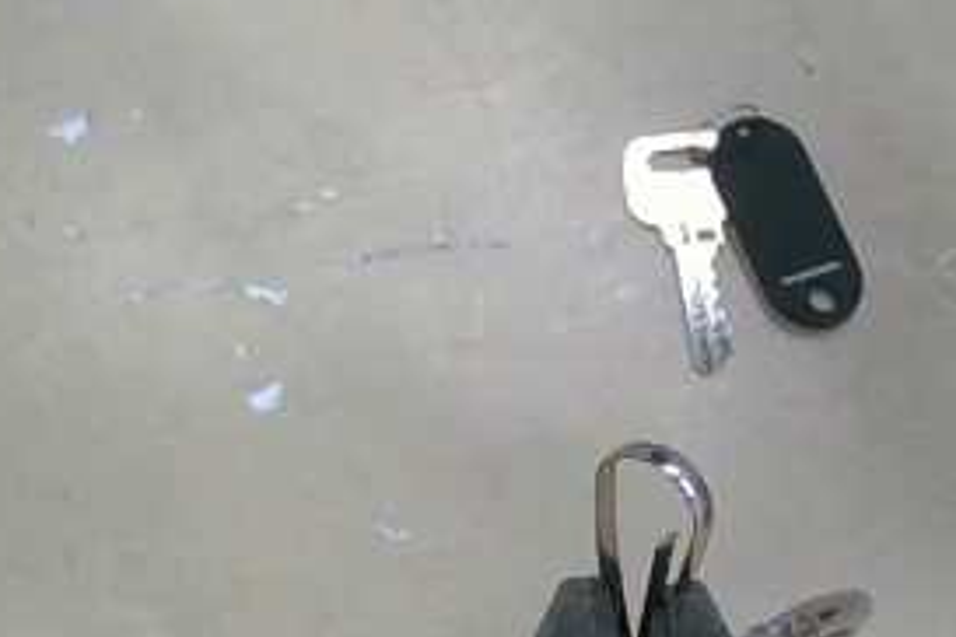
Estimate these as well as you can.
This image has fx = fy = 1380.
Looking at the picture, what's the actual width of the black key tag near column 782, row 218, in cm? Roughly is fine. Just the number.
2
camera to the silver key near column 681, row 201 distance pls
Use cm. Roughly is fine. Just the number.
29
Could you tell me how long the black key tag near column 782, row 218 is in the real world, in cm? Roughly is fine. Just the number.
5
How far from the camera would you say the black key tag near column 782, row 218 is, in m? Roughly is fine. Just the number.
0.29
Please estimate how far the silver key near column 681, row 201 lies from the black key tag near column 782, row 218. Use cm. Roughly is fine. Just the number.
2
